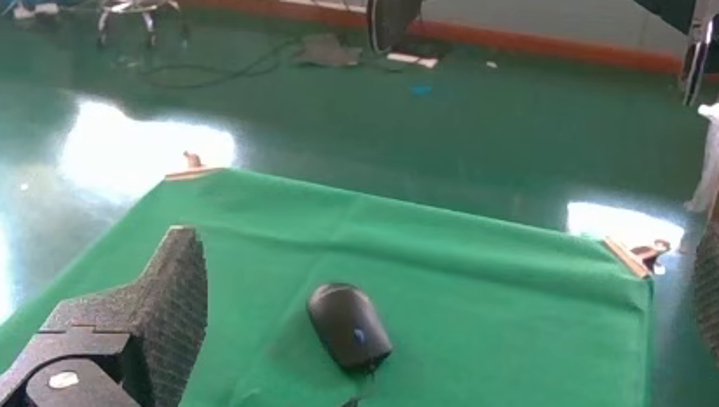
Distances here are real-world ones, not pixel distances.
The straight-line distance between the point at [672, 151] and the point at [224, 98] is 5 feet.
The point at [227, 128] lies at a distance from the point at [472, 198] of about 3 feet.
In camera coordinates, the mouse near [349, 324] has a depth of 2 feet.
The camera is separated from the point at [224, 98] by 9 feet.
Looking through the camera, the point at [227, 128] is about 8 feet away.
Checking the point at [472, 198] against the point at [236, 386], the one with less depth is the point at [236, 386].
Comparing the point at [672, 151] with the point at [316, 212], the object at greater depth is the point at [672, 151].
